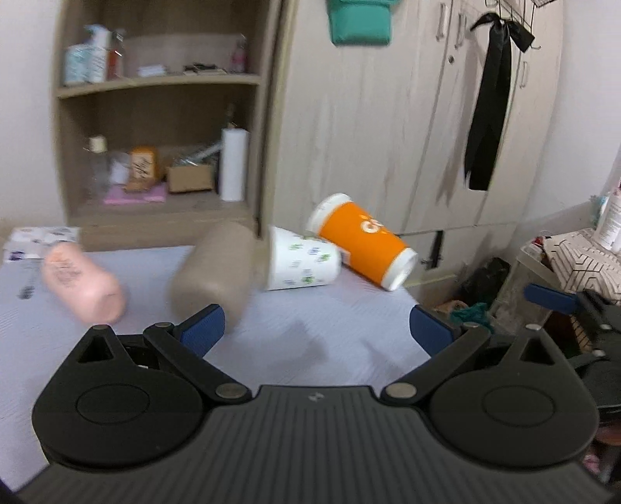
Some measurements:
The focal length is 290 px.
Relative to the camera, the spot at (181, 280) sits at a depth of 8.9 in.
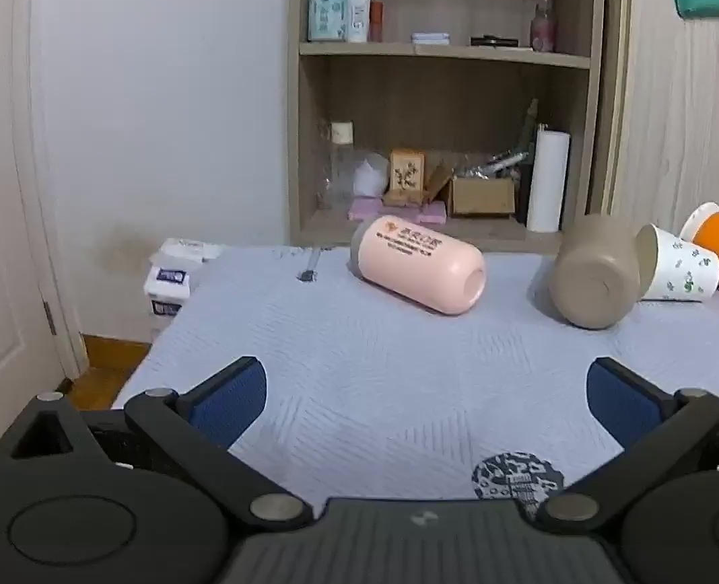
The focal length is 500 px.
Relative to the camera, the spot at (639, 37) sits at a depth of 22.6 in.
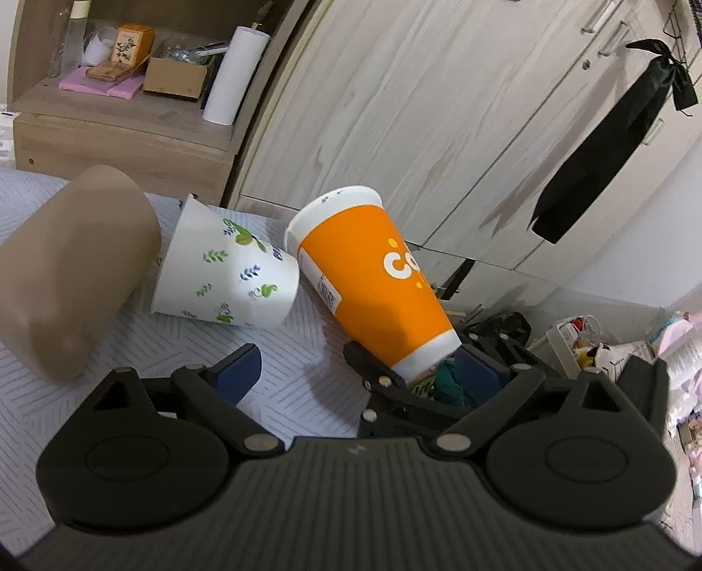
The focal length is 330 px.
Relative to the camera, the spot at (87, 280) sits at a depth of 4.3 in.
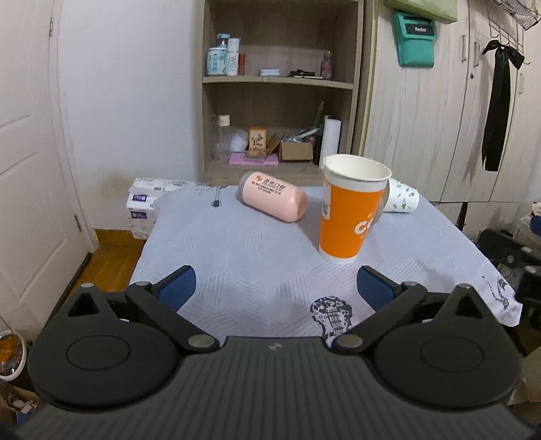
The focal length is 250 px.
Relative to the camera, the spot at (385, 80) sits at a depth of 24.3 in.
